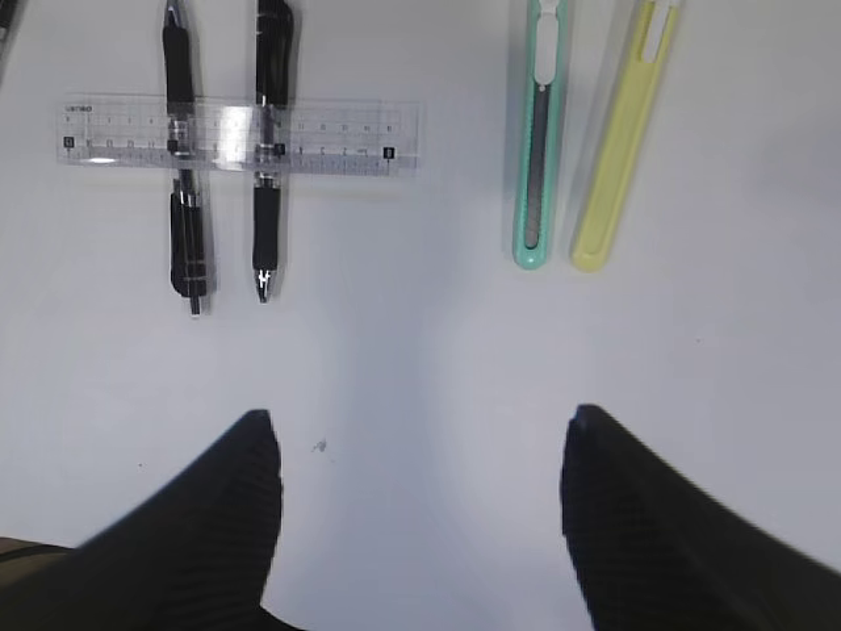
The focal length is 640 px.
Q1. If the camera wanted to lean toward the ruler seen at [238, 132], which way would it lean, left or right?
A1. Left

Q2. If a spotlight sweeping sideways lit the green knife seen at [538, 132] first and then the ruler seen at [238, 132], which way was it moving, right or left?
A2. Left

